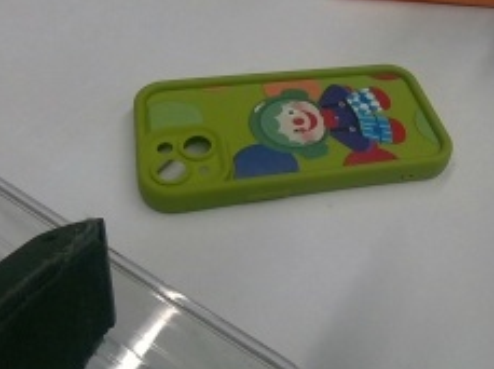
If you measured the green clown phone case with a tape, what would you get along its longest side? 14.8 centimeters.
